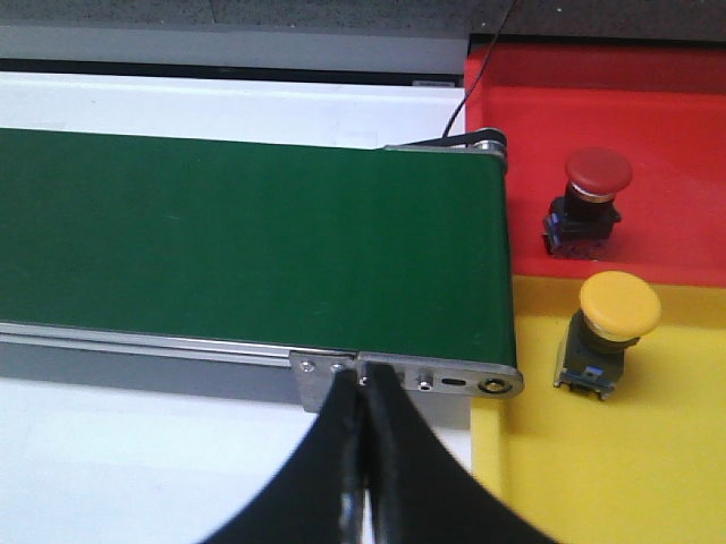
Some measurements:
**Estimate depth: point (360, 230). Use mm.**
Point (360, 230) is at a depth of 323 millimetres.

**Determine whether point (136, 235) is located at a distance greater than 800 millimetres from the camera. True or false?**
False.

**Find the distance between point (551, 384) and point (543, 462). Use mm.**
The vector from point (551, 384) to point (543, 462) has a length of 48 millimetres.

